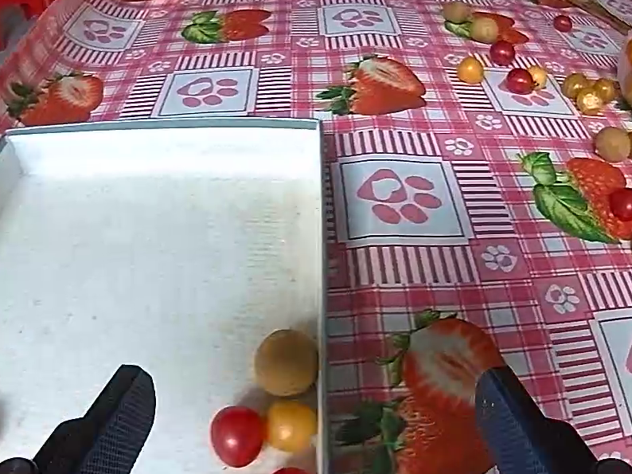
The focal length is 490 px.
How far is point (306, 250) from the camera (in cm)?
25.0
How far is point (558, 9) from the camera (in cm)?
48.5
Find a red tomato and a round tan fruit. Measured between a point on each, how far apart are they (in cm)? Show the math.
Red tomato: pixel (236, 430), depth ≈ 17.0 cm
Round tan fruit: pixel (285, 365), depth ≈ 18.7 cm
Difference across the image ≈ 2.8 cm
Depth difference = 18.7 - 17.0 = 1.7 cm
Distance = sqrt(difference across the image^2 + depth difference^2) = sqrt(2.8^2 + 1.7^2) = 3.3 cm
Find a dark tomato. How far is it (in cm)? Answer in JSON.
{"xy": [626, 203], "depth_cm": 25.7}
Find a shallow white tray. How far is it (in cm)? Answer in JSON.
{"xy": [99, 246], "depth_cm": 25.0}
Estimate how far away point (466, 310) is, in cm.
22.9
